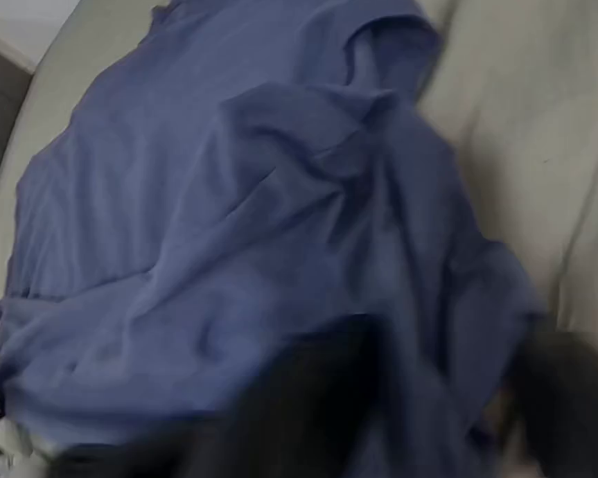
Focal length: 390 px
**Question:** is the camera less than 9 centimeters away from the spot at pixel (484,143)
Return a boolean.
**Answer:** False

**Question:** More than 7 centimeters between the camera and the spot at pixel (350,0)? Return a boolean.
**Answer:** True

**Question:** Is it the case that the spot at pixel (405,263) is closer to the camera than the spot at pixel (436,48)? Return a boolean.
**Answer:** True

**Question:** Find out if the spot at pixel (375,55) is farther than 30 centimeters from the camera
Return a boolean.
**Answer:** False

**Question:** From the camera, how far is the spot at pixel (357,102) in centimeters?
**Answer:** 13.6 centimeters.

